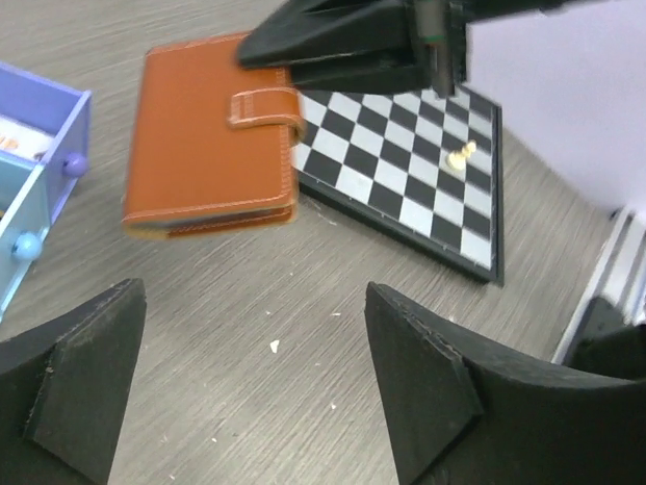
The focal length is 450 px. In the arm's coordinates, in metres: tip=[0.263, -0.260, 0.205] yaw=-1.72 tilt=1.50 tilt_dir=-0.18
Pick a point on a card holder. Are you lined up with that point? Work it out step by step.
Card holder: pixel (221, 123)
Where the gripper would land, going straight down: (164, 422)
Gap right in the picture ≈ -0.012 m, ignoring height (the point only appears right of the landing spot because of the viewpoint)
Gap up in the picture ≈ 0.089 m
Picture right, in the arm's axes = (cos(yaw), sin(yaw)) = (cos(-1.72), sin(-1.72)) = (-0.149, -0.989)
Picture up, in the arm's axes = (-sin(yaw), cos(yaw)) = (0.989, -0.149)
Move = gap right × picture right + gap up × picture up = -0.012 × (-0.149, -0.989) + 0.089 × (0.989, -0.149) = (0.090, -0.001) m
Target = tip + move = (0.263, -0.260) + (0.090, -0.001) = (0.353, -0.261) m
Distance to move = √(0.090² + (-0.001)²) = 0.090 m
Lined up (within 0.02 m)? 0.090 ≥ 0.02, so no
